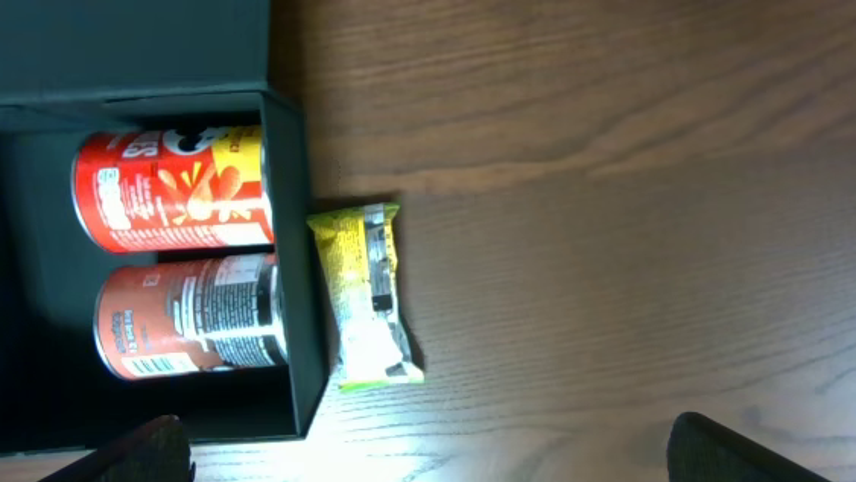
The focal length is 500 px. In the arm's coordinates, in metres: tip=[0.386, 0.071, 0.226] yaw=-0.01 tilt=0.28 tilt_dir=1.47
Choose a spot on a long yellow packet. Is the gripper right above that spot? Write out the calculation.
Long yellow packet: at (353, 230)
Spot straight below the gripper: (413, 271)
Error right in the image ≈ -0.037 m
Error up in the image ≈ 0.029 m
Image right, in the arm's axes = (cos(yaw), sin(yaw)) = (cos(-0.01), sin(-0.01)) = (1.000, -0.010)
Image up, in the arm's axes = (-sin(yaw), cos(yaw)) = (0.010, 1.000)
Move = error right · image right + error up · image up = -0.037 · (1.000, -0.010) + 0.029 · (0.010, 1.000) = (-0.037, 0.029) m
Goal = tip + move = (0.386, 0.071) + (-0.037, 0.029) = (0.349, 0.100) m
Length of the move = √((-0.037)² + 0.029²) = 0.047 m
Lined up (within 0.02 m)? 0.047 ≥ 0.02, so no
